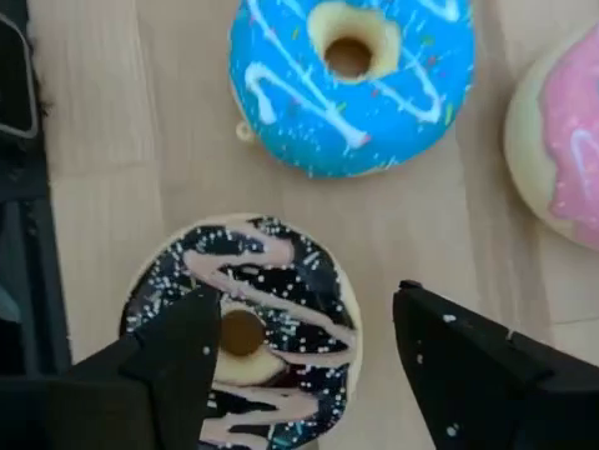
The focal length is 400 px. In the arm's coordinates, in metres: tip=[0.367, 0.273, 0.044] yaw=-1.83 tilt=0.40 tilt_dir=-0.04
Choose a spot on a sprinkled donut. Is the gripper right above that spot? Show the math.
Sprinkled donut: at (585, 119)
Where the gripper would land: (307, 287)
Gap right in the image ≈ 0.087 m
Gap up in the image ≈ 0.052 m
Image right, in the arm's axes = (cos(yaw), sin(yaw)) = (cos(-1.83), sin(-1.83)) = (-0.256, -0.967)
Image up, in the arm's axes = (-sin(yaw), cos(yaw)) = (0.967, -0.256)
Move = gap right × image right + gap up × image up = 0.087 × (-0.256, -0.967) + 0.052 × (0.967, -0.256) = (0.028, -0.097) m
Target = tip + move = (0.367, 0.273) + (0.028, -0.097) = (0.395, 0.176) m
Distance to move = √(0.028² + (-0.097)²) = 0.101 m
Lined up (within 0.02 m)? 0.101 ≥ 0.02, so no
